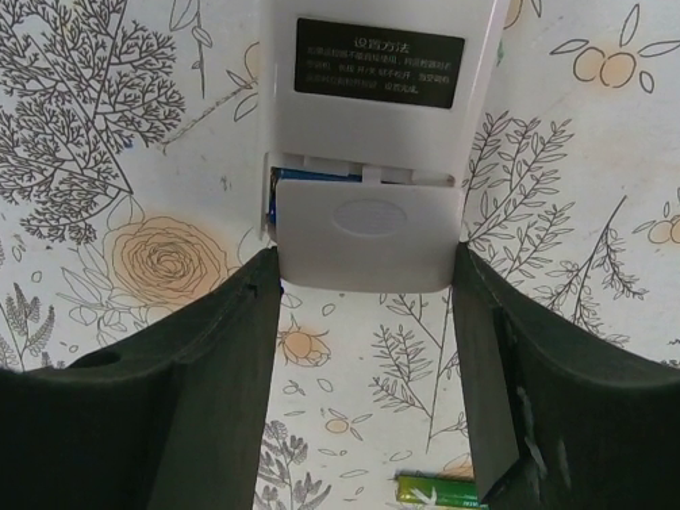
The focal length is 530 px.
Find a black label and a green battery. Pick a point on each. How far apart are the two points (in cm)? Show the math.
Black label: at (344, 60), depth ≈ 11.7 cm
Green battery: at (425, 490), depth ≈ 22.8 cm
Difference in the image plane ≈ 16.1 cm
Depth difference = 22.8 − 11.7 = 11.1 cm
Total distance = √(difference in the image plane² + depth difference²) = √(16.1² + 11.1²) = 19.6 cm
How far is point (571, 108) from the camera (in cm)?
14.3
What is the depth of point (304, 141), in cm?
12.8
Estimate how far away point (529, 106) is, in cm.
14.3
